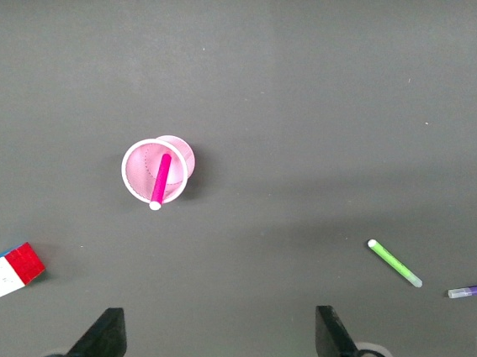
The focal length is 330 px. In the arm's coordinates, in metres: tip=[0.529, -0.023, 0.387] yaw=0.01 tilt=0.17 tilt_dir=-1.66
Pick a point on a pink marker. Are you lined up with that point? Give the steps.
Pink marker: at (156, 201)
Going straight down, the gripper lands at: (239, 181)
Offset right in the picture ≈ -0.108 m
Offset up in the picture ≈ -0.003 m
Picture right, in the arm's axes = (cos(yaw), sin(yaw)) = (cos(0.01), sin(0.01)) = (1.000, 0.010)
Picture up, in the arm's axes = (-sin(yaw), cos(yaw)) = (-0.010, 1.000)
Move = offset right · picture right + offset up · picture up = -0.108 · (1.000, 0.010) + (-0.003) · (-0.010, 1.000) = (-0.108, -0.004) m
Target = tip + move = (0.529, -0.023) + (-0.108, -0.004) = (0.421, -0.027) m
Length of the move = √((-0.108)² + (-0.004)²) = 0.108 m
Lined up (within 0.02 m)? 0.108 ≥ 0.02, so no
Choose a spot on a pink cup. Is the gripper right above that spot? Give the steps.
Pink cup: at (141, 161)
Going straight down, the gripper lands at: (239, 181)
Offset right in the picture ≈ -0.152 m
Offset up in the picture ≈ 0.040 m
Picture right, in the arm's axes = (cos(yaw), sin(yaw)) = (cos(0.01), sin(0.01)) = (1.000, 0.010)
Picture up, in the arm's axes = (-sin(yaw), cos(yaw)) = (-0.010, 1.000)
Move = offset right · picture right + offset up · picture up = -0.152 · (1.000, 0.010) + 0.040 · (-0.010, 1.000) = (-0.152, 0.038) m
Target = tip + move = (0.529, -0.023) + (-0.152, 0.038) = (0.377, 0.015) m
Length of the move = √((-0.152)² + 0.038²) = 0.157 m
Lined up (within 0.02 m)? 0.157 ≥ 0.02, so no
